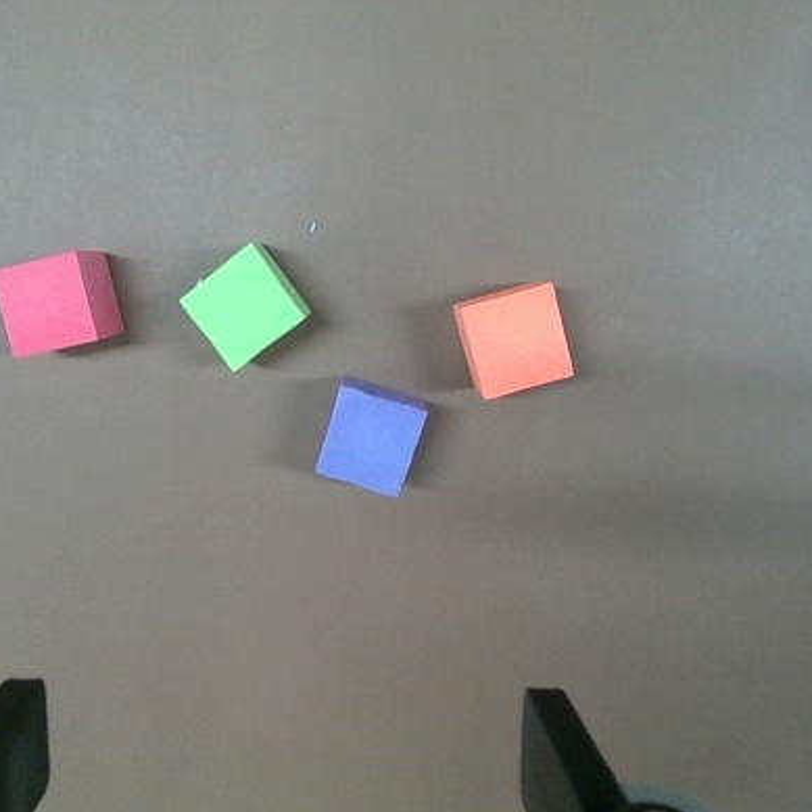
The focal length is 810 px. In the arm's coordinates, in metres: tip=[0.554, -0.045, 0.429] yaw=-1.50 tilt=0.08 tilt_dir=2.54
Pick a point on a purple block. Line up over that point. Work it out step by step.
Purple block: pixel (374, 435)
Where the gripper would land: (349, 431)
Gap right in the picture ≈ 0.017 m
Gap up in the picture ≈ -0.003 m
Picture right, in the arm's axes = (cos(yaw), sin(yaw)) = (cos(-1.50), sin(-1.50)) = (0.071, -0.997)
Picture up, in the arm's axes = (-sin(yaw), cos(yaw)) = (0.997, 0.071)
Move = gap right · picture right + gap up · picture up = 0.017 · (0.071, -0.997) + (-0.003) · (0.997, 0.071) = (-0.002, -0.017) m
New position = tip + move = (0.554, -0.045) + (-0.002, -0.017) = (0.552, -0.062) m
Length of the move = √((-0.002)² + (-0.017)²) = 0.017 m
Lined up before moving (within 0.02 m)? 0.017 < 0.02, so yes
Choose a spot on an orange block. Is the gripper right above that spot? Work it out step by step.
Orange block: pixel (512, 335)
Where the gripper would land: (349, 431)
Gap right in the picture ≈ 0.105 m
Gap up in the picture ≈ 0.061 m
Picture right, in the arm's axes = (cos(yaw), sin(yaw)) = (cos(-1.50), sin(-1.50)) = (0.071, -0.997)
Picture up, in the arm's axes = (-sin(yaw), cos(yaw)) = (0.997, 0.071)
Move = gap right · picture right + gap up · picture up = 0.105 · (0.071, -0.997) + 0.061 · (0.997, 0.071) = (0.068, -0.100) m
New position = tip + move = (0.554, -0.045) + (0.068, -0.100) = (0.622, -0.145) m
Length of the move = √(0.068² + (-0.100)²) = 0.121 m
Lined up (within 0.02 m)? 0.121 ≥ 0.02, so no
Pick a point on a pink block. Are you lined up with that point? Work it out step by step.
Pink block: pixel (59, 299)
Where the gripper would land: (349, 431)
Gap right in the picture ≈ -0.186 m
Gap up in the picture ≈ 0.090 m
Picture right, in the arm's axes = (cos(yaw), sin(yaw)) = (cos(-1.50), sin(-1.50)) = (0.071, -0.997)
Picture up, in the arm's axes = (-sin(yaw), cos(yaw)) = (0.997, 0.071)
Move = gap right · picture right + gap up · picture up = -0.186 · (0.071, -0.997) + 0.090 · (0.997, 0.071) = (0.077, 0.192) m
New position = tip + move = (0.554, -0.045) + (0.077, 0.192) = (0.631, 0.147) m
Length of the move = √(0.077² + 0.192²) = 0.207 m
Lined up (within 0.02 m)? 0.207 ≥ 0.02, so no
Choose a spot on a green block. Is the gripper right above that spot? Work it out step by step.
Green block: pixel (243, 307)
Where the gripper would land: (349, 431)
Gap right in the picture ≈ -0.066 m
Gap up in the picture ≈ 0.082 m
Picture right, in the arm's axes = (cos(yaw), sin(yaw)) = (cos(-1.50), sin(-1.50)) = (0.071, -0.997)
Picture up, in the arm's axes = (-sin(yaw), cos(yaw)) = (0.997, 0.071)
Move = gap right · picture right + gap up · picture up = -0.066 · (0.071, -0.997) + 0.082 · (0.997, 0.071) = (0.077, 0.072) m
New position = tip + move = (0.554, -0.045) + (0.077, 0.072) = (0.631, 0.027) m
Length of the move = √(0.077² + 0.072²) = 0.105 m
Lined up (within 0.02 m)? 0.105 ≥ 0.02, so no
